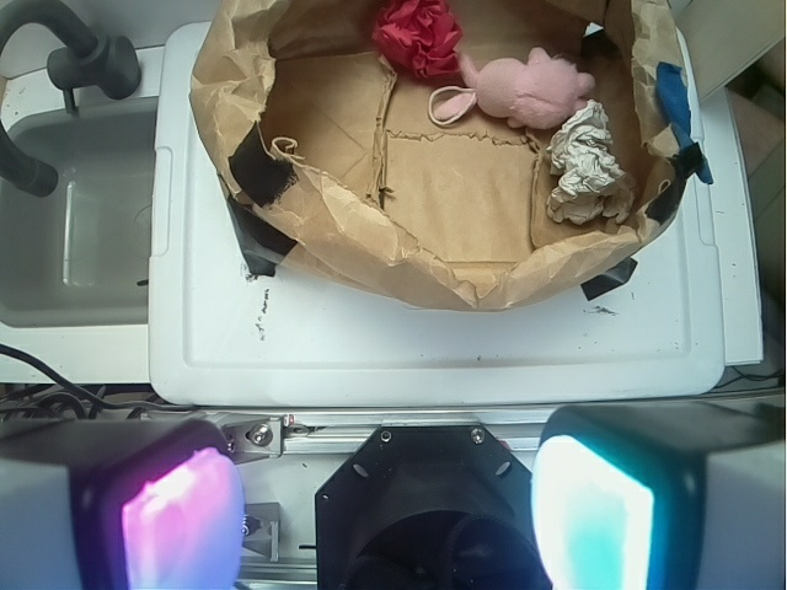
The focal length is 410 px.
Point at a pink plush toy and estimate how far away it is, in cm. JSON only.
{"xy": [539, 92], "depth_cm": 25.2}
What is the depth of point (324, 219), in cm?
17.2
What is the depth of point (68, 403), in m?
0.299
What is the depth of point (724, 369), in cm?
27.7
